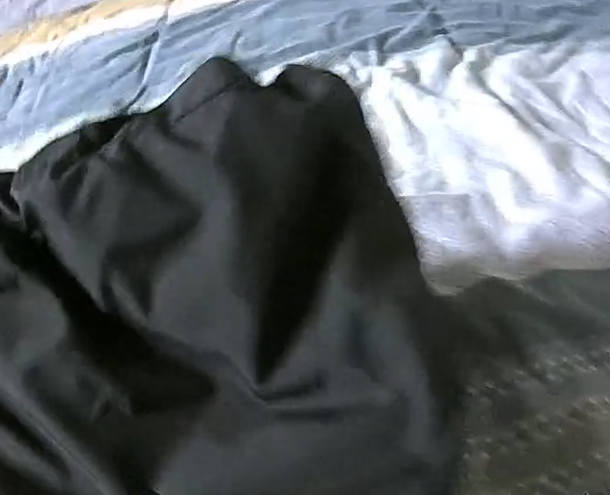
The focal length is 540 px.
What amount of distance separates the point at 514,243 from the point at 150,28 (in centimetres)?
63.5

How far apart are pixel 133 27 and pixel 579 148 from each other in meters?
0.646

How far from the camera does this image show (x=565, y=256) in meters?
0.261

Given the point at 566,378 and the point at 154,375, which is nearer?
the point at 154,375

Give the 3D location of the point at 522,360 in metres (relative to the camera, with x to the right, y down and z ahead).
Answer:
(0.094, 0.047, 0.218)

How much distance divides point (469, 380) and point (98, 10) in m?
0.961

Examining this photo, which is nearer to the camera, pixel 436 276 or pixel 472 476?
pixel 472 476

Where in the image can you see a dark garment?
(146, 294)

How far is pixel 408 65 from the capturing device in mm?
471

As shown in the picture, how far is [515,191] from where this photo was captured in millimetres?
308

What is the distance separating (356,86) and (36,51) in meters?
0.623

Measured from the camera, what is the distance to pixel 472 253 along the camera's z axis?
0.894 feet

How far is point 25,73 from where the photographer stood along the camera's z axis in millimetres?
688

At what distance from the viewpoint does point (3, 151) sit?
49.9 cm

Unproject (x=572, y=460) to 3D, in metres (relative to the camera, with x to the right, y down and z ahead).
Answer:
(0.104, 0.080, 0.180)

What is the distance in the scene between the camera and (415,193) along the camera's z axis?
1.051 feet

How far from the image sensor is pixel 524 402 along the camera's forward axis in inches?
8.00

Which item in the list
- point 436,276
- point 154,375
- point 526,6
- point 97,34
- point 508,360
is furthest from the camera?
point 97,34
